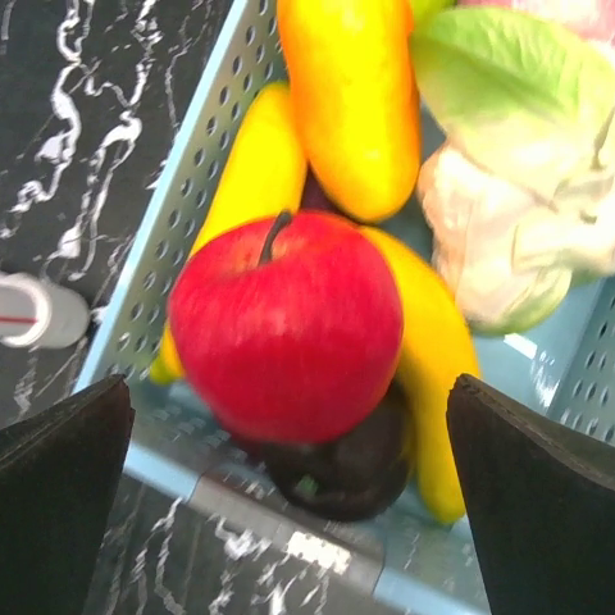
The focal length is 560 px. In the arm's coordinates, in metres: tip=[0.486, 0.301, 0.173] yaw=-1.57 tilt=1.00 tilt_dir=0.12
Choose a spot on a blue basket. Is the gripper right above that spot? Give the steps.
Blue basket: pixel (586, 368)
Going straight down, the gripper lands at: (296, 383)
Offset right in the picture ≈ 0.118 m
Offset up in the picture ≈ 0.005 m
Picture right, in the arm's axes = (cos(yaw), sin(yaw)) = (cos(-1.57), sin(-1.57)) = (0.001, -1.000)
Picture up, in the arm's axes = (-sin(yaw), cos(yaw)) = (1.000, 0.001)
Move = offset right · picture right + offset up · picture up = 0.118 · (0.001, -1.000) + 0.005 · (1.000, 0.001) = (0.005, -0.118) m
Goal = tip + move = (0.486, 0.301) + (0.005, -0.118) = (0.491, 0.183) m
Length of the move = √(0.005² + (-0.118)²) = 0.118 m
Lined up (within 0.02 m)? 0.118 ≥ 0.02, so no
